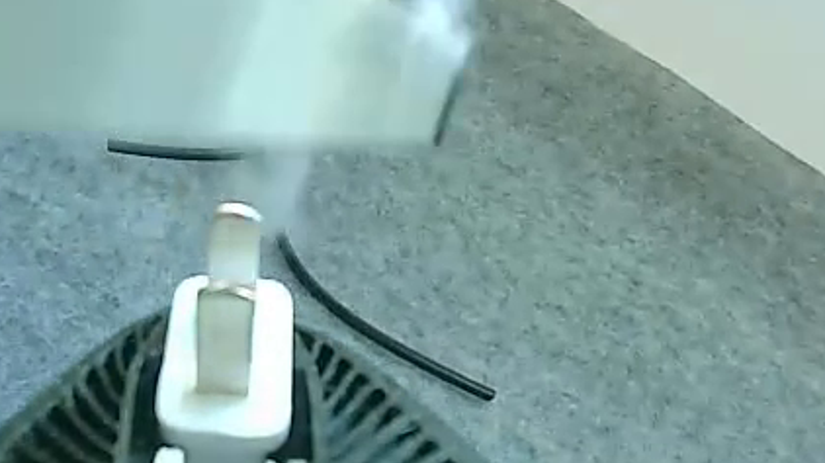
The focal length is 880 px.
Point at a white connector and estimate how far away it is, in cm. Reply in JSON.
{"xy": [225, 401], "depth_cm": 10.7}
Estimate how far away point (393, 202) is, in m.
0.34
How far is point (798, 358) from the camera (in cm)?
34.4
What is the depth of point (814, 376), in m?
0.34
